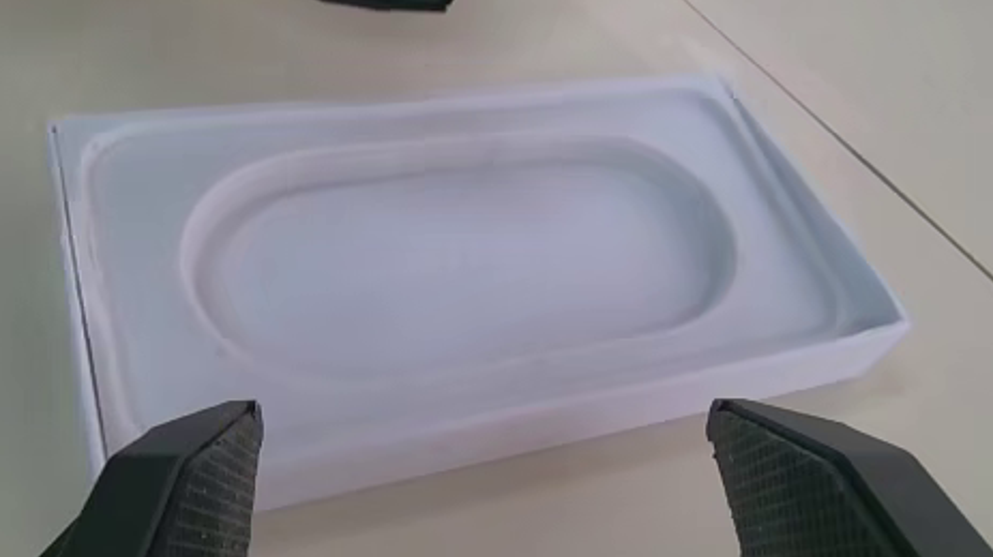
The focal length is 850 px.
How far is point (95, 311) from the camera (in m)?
0.169
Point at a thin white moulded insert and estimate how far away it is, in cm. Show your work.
Pixel: (457, 277)
Endpoints: (70, 318), (869, 266)
Size in pixels = √((869 - 70)² + (318 - 266)²) = 801 px
Actual size ≈ 18.4 cm
Depth = focal length × actual size / size in pixels = 850 × 18.4 / 801 = 19.5 cm
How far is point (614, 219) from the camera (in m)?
0.223
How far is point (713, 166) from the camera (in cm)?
23.2
